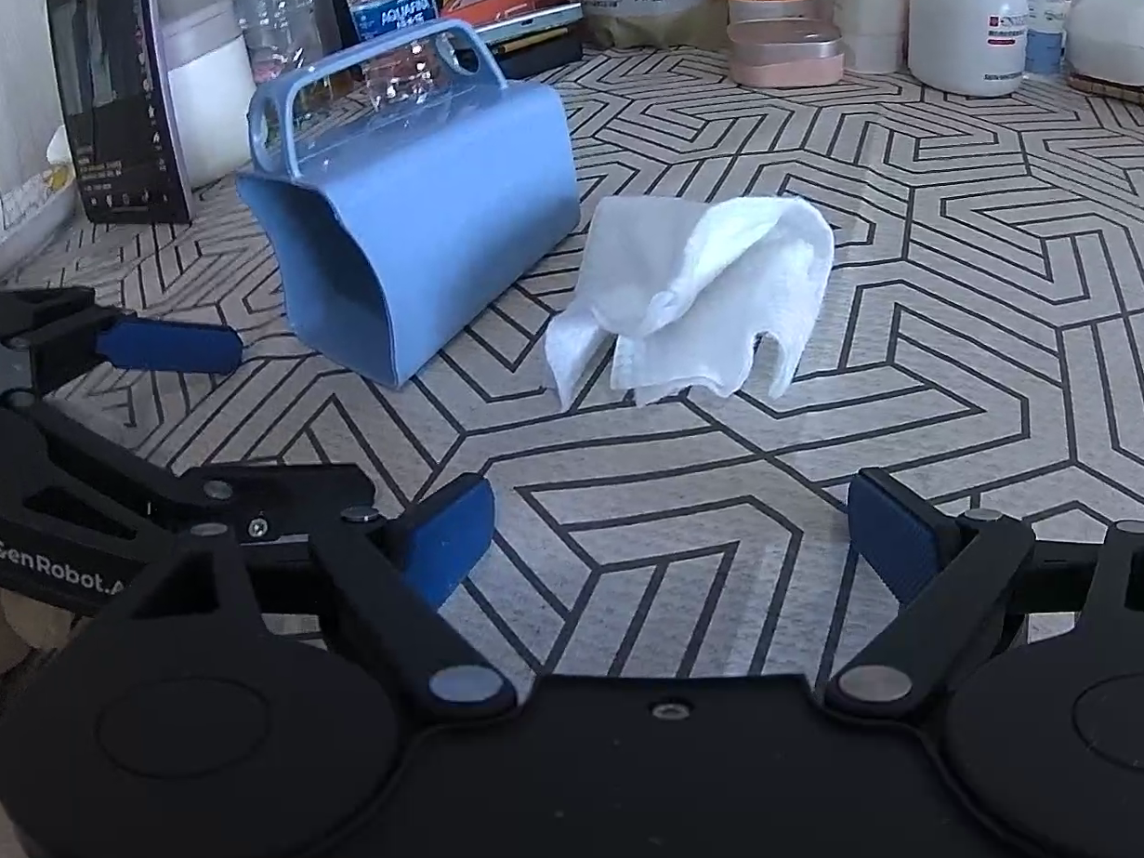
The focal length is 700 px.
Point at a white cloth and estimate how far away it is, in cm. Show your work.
Pixel: (684, 308)
Endpoints: (571, 302), (821, 302)
Apparent size = 821 − 571 = 250 px
True size ≈ 7.3 cm
Distance from the camera = focal length × true size / apparent size = 700 × 7.3 / 250 = 20.4 cm
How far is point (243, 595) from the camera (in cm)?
6.4
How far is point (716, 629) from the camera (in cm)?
14.0
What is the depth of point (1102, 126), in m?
0.329
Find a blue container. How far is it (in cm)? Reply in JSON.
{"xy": [405, 216], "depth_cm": 19.3}
